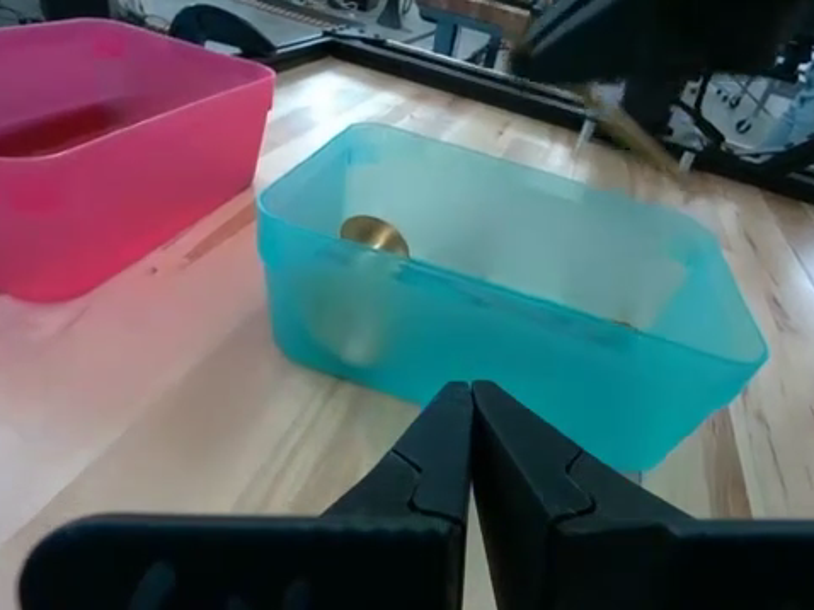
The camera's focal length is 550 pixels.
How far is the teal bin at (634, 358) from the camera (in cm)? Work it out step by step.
Real span ≈ 17.2 cm
Opposite edges: (258, 214), (754, 374)
Span in pixels = √((754 - 258)² + (374 - 214)²) = 521 px
Depth = focal length × real span / span in pixels = 550 × 17.2 / 521 = 18.2 cm
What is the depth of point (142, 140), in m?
0.233
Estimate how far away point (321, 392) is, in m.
0.221
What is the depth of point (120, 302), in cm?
23.8
